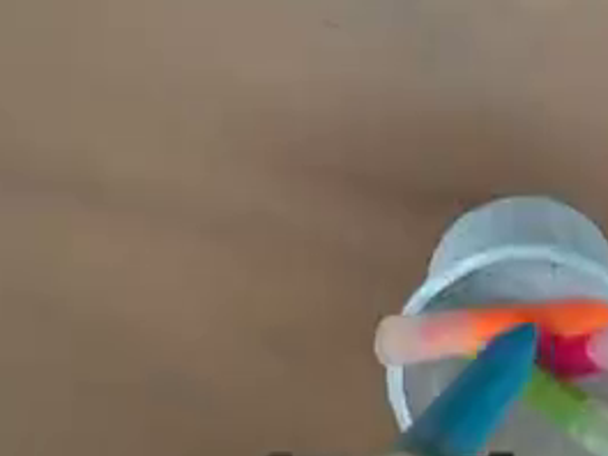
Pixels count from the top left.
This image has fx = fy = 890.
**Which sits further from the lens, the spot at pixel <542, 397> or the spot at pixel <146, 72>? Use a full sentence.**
Given the spot at pixel <146, 72> and the spot at pixel <542, 397>, the farther one from the lens is the spot at pixel <146, 72>.

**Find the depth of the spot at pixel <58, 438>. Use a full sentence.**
The spot at pixel <58, 438> is at a depth of 17.0 inches.

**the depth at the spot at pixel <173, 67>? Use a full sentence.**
The distance from the camera to the spot at pixel <173, 67> is 14.9 inches.

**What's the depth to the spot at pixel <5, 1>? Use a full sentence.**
The distance from the camera to the spot at pixel <5, 1> comes out to 15.3 inches.

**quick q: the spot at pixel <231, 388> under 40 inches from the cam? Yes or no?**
yes

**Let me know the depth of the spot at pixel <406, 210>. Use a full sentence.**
The photo places the spot at pixel <406, 210> at a depth of 14.6 inches.

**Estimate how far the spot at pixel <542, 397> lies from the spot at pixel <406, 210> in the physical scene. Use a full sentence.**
The distance of the spot at pixel <406, 210> from the spot at pixel <542, 397> is about 4.2 inches.

